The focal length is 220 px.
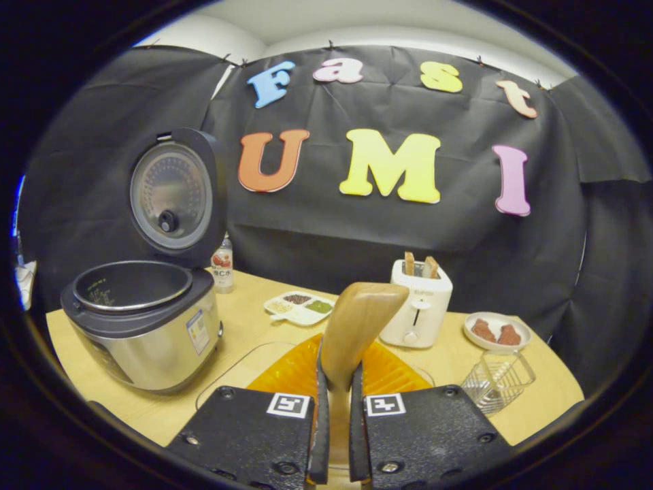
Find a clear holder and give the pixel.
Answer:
(498, 378)

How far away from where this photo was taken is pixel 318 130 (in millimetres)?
745

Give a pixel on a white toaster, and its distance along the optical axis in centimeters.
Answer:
[417, 306], 35.2 centimeters

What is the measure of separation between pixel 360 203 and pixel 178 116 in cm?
99.0

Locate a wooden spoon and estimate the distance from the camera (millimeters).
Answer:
(362, 323), 85 millimeters

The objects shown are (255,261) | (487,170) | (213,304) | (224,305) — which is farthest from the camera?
(255,261)

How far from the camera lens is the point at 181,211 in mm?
295

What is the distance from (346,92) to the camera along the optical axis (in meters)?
0.696

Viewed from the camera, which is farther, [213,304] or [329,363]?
[213,304]

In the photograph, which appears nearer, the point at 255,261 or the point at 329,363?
the point at 329,363

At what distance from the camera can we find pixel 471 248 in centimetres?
64.0

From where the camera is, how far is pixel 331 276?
0.775 meters

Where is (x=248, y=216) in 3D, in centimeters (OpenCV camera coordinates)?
(-31.1, -13.2, 82.8)

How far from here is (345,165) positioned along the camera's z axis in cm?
73.6

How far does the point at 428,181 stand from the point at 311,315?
0.609 metres

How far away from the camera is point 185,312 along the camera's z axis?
205mm

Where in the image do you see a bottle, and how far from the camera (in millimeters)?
[222,265], 555 millimeters

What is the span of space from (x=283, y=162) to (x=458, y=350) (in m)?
0.874

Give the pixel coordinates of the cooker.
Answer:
(137,327)

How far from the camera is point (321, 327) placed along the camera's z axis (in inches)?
17.94

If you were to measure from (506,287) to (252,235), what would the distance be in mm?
1029

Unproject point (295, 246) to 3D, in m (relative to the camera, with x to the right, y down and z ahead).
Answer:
(-0.113, 0.004, 0.793)
